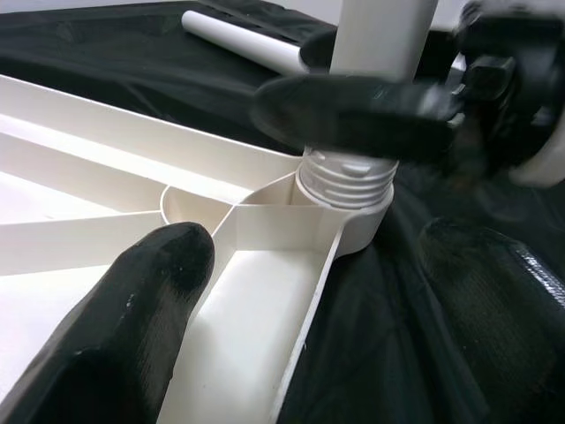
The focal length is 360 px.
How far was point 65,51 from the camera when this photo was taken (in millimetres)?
364

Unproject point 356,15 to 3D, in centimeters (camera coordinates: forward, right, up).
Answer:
(15.9, 3.2, 8.8)

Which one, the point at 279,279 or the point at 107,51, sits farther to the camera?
the point at 107,51

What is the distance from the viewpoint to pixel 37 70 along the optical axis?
33.1 centimetres

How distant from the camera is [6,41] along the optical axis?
356 mm

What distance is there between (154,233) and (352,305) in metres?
0.151

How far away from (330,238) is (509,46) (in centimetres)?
12.7

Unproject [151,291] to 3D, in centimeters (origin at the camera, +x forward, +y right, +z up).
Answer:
(6.5, -2.5, -1.5)

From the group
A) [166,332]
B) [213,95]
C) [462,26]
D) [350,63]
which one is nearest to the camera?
[166,332]

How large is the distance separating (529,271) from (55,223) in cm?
18.4

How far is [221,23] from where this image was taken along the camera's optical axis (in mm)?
411

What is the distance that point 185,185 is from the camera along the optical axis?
240 mm

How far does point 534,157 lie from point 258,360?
0.137 meters

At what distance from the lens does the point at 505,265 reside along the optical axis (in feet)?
0.227

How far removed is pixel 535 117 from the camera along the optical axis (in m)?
0.118

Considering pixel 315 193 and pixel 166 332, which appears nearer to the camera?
pixel 166 332

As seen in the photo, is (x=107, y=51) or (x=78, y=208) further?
(x=107, y=51)

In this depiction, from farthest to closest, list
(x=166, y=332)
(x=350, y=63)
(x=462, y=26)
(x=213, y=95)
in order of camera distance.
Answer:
(x=213, y=95), (x=350, y=63), (x=462, y=26), (x=166, y=332)

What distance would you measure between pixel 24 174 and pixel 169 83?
0.559ft

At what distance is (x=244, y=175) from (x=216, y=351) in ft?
0.391

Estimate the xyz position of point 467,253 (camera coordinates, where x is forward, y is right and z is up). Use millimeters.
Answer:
(79, 40, -9)

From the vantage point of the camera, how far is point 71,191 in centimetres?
21.7

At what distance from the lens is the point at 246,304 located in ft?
0.597
